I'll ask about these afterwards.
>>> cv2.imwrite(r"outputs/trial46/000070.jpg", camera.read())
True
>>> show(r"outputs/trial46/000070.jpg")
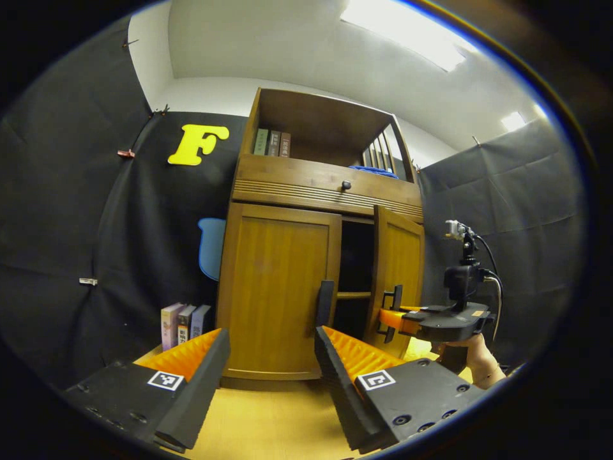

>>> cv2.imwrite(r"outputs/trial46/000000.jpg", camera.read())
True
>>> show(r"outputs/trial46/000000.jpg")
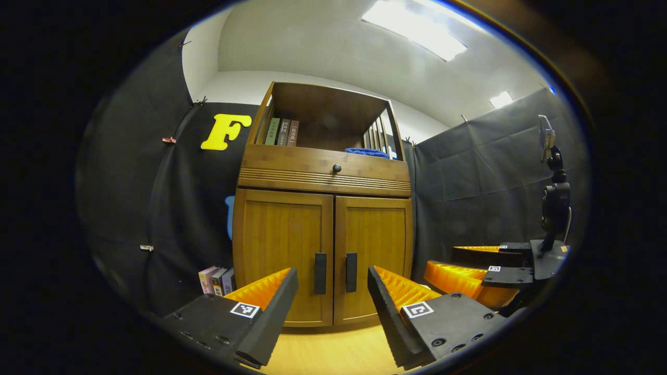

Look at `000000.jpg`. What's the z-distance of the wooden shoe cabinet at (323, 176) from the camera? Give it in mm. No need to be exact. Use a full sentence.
The wooden shoe cabinet at (323, 176) sits 479 mm from the camera.
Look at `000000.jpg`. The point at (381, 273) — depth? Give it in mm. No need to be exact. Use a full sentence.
The point at (381, 273) sits 127 mm from the camera.
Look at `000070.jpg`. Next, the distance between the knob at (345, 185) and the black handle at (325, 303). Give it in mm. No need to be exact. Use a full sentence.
The distance separating the knob at (345, 185) and the black handle at (325, 303) is roughly 328 mm.
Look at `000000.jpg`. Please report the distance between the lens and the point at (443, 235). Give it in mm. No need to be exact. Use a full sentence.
The distance between the lens and the point at (443, 235) is 958 mm.
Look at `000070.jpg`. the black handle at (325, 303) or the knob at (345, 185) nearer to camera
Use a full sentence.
Checking the black handle at (325, 303) against the knob at (345, 185), the one with less depth is the black handle.
